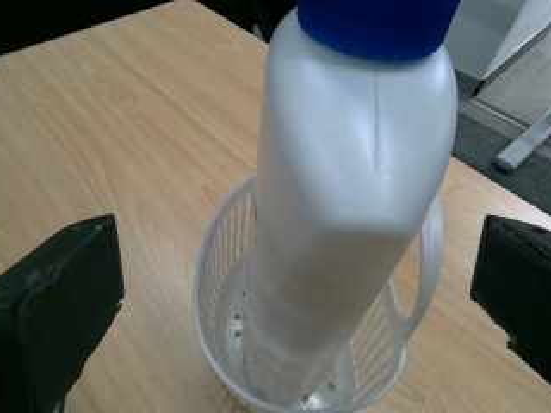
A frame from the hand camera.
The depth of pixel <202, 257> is 17.6 cm.
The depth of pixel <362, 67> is 8.5 cm.
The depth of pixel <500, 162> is 120.6 cm.
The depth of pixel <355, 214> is 7.8 cm.
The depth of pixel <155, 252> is 28.6 cm.
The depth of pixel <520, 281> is 7.8 cm.
